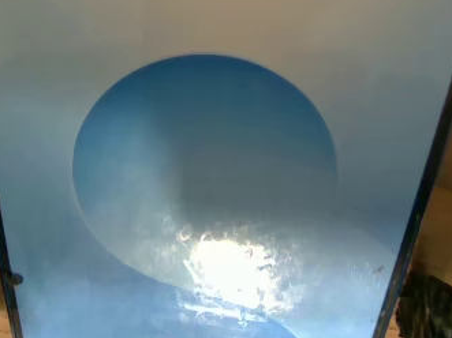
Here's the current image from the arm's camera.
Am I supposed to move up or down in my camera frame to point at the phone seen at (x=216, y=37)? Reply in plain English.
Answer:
Going by the hand-eye camera, the hand must shift toward the phone up.
